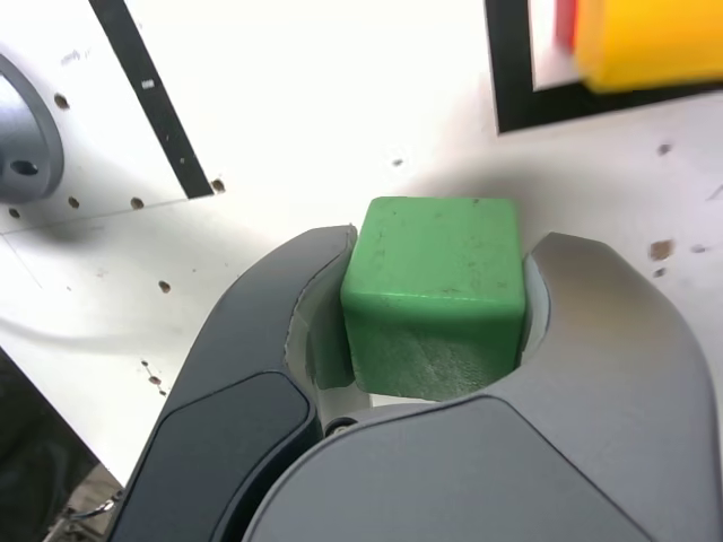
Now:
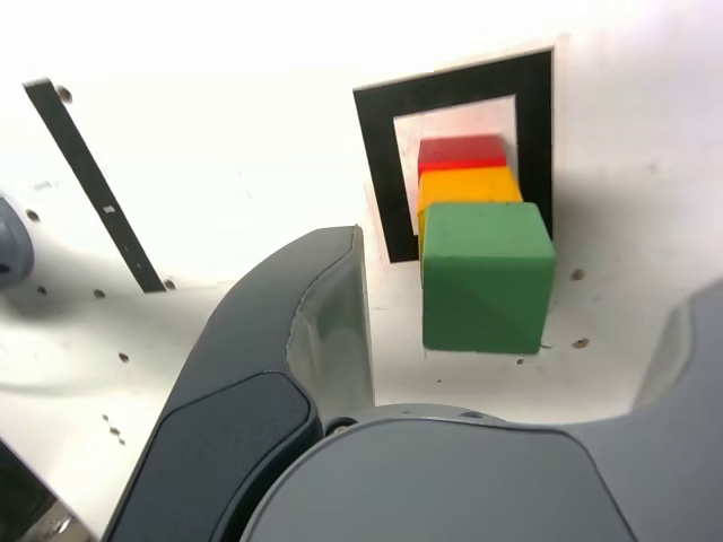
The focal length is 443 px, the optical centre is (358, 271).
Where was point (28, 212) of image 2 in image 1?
[56, 97]
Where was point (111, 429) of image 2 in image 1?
[151, 378]
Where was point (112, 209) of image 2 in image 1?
[151, 83]
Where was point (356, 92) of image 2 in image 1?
out of view
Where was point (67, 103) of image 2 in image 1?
out of view
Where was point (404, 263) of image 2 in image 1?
[518, 132]
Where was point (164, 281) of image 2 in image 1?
[211, 181]
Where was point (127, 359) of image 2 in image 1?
[168, 289]
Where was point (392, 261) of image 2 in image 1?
[502, 130]
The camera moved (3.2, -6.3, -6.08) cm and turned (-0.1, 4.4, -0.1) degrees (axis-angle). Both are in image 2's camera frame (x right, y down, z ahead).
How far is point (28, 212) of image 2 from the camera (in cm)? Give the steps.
Match in image 1: (56, 97)
Lens distortion: small
Without the rotation = (56, 97) rotated by (0.1, -4.4, 0.1) degrees = (3, 85)
Disparity in y = 85 - 212 = -127 px
Pixels from centre = 85 - 271 = -186 px
Depth = (focal length * move down - pixels from centre * move ahead) / disparity = (443 * (-6.3) - (-186) * (-6.08)) / (-127) = (-2790.9 - 1130.88) / (-127) = -3921.78 / (-127) = 30.9 cm
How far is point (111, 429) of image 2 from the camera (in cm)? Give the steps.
Match in image 1: (151, 378)
Lens distortion: small
Without the rotation = (151, 378) rotated by (0.1, -4.4, 0.1) degrees = (108, 381)
Disparity in y = 381 - 429 = -48 px
Pixels from centre = 381 - 271 = 110 px
Depth = (focal length * move down - pixels from centre * move ahead) / disparity = (443 * (-6.3) - 110 * (-6.08)) / (-48) = (-2790.9 - (-668.8)) / (-48) = -2122.1 / (-48) = 44.2 cm
